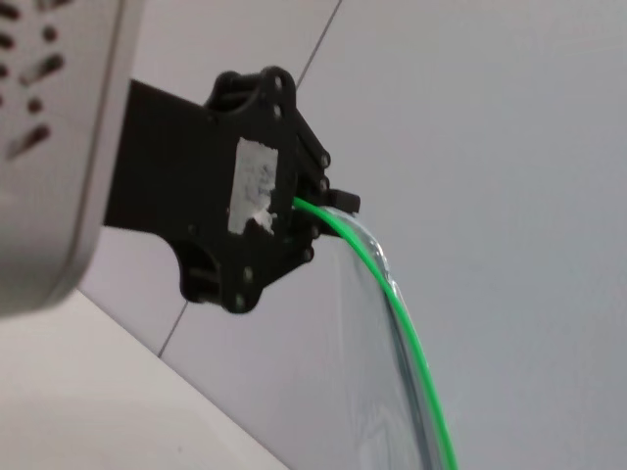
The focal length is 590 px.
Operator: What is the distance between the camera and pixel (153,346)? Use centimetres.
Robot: approximately 57.4 cm
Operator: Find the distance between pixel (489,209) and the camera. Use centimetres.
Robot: approximately 45.0 cm
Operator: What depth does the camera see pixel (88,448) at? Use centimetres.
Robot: approximately 40.4 cm
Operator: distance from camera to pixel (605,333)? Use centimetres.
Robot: approximately 41.0 cm
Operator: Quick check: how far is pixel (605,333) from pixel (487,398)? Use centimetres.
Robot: approximately 9.4 cm
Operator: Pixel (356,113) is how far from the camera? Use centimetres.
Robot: approximately 50.3 cm
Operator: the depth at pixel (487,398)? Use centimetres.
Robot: approximately 43.9 cm
